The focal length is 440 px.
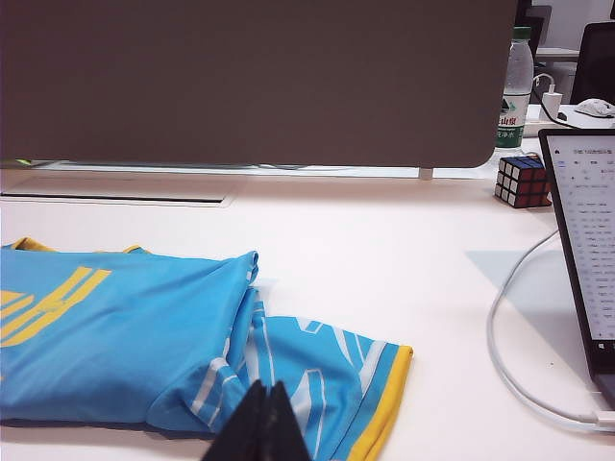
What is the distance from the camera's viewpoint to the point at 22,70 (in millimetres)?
714

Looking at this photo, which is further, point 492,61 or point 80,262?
point 492,61

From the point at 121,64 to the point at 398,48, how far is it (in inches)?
16.81

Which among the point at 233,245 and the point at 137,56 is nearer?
the point at 233,245

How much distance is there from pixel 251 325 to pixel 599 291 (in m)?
0.261

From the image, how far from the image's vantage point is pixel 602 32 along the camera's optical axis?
174.5cm

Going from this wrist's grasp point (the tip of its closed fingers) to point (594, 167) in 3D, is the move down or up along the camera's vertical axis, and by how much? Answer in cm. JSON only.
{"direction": "up", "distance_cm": 8.4}

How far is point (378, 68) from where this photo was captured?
0.644 metres

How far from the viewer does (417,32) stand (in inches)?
24.18

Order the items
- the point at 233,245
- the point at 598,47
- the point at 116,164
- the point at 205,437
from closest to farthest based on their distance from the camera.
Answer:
the point at 205,437 → the point at 233,245 → the point at 116,164 → the point at 598,47

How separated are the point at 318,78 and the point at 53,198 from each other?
447 mm

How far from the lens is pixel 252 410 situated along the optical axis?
0.085m

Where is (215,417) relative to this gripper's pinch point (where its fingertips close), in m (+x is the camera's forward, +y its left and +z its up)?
(0.171, 0.050, -0.077)

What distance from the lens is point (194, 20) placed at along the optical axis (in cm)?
64.3

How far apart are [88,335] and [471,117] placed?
1.909 ft

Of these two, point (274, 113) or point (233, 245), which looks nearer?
point (233, 245)

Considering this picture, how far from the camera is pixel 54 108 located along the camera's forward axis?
74.0 cm

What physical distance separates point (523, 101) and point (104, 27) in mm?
690

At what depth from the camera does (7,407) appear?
0.929 ft

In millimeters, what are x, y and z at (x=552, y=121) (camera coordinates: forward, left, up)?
(971, -528, 238)

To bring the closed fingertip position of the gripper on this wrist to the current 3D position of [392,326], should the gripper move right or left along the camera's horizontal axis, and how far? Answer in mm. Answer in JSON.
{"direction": "right", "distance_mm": 78}

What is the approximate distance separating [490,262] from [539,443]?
0.229 m

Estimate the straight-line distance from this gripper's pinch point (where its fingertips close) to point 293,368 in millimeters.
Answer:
237

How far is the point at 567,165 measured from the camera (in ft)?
1.106

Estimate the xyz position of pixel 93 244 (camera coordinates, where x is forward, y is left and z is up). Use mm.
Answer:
(534, 267, -19)

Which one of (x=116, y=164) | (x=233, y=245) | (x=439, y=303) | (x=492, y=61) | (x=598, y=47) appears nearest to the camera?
(x=439, y=303)

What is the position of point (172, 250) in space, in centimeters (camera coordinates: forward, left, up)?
(51.8, 16.6, -2.5)
